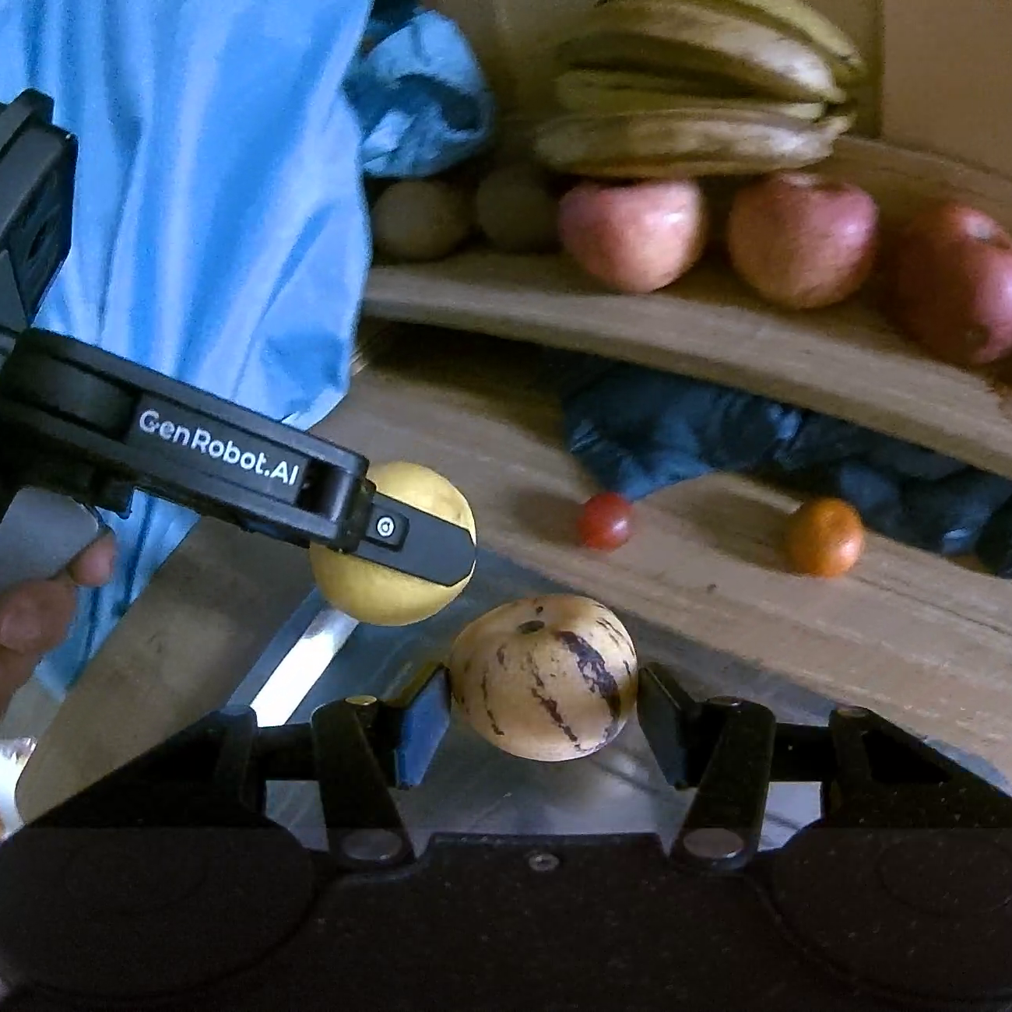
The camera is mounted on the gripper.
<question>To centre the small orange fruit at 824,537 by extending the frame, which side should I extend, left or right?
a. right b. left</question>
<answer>a.</answer>
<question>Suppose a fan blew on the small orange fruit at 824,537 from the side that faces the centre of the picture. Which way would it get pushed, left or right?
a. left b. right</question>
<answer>b.</answer>
